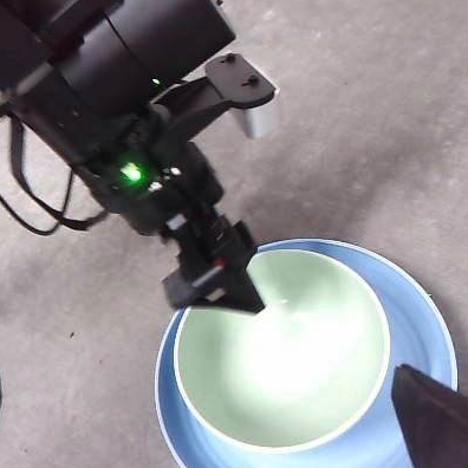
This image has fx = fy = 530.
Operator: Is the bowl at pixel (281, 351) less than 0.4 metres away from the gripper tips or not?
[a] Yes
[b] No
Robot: [a] Yes
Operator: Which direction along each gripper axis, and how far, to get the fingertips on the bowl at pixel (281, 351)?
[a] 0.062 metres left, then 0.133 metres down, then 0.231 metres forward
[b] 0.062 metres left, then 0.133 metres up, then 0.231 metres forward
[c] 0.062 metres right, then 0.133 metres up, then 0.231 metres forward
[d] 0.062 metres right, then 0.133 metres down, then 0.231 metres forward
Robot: [d] 0.062 metres right, then 0.133 metres down, then 0.231 metres forward
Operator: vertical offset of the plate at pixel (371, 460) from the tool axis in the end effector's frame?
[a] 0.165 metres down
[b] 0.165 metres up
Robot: [a] 0.165 metres down
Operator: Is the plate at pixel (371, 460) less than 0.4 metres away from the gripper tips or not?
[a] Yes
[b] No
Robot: [a] Yes
